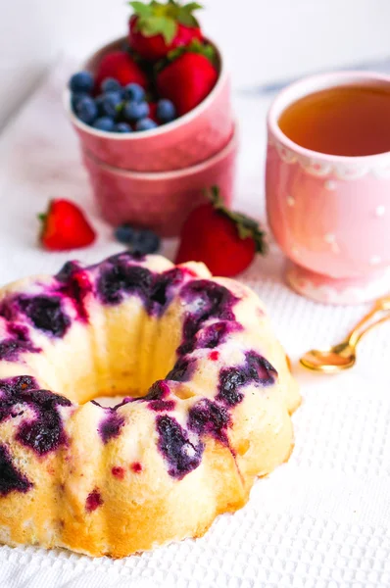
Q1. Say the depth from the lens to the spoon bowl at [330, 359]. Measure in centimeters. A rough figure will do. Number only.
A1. 62

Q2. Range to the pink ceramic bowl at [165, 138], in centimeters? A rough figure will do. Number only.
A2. 67

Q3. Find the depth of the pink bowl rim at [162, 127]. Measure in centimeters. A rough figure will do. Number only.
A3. 67

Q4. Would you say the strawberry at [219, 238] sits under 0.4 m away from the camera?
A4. Nope.

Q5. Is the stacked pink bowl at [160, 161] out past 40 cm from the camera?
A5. Yep.

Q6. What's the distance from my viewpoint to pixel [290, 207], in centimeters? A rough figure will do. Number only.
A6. 63

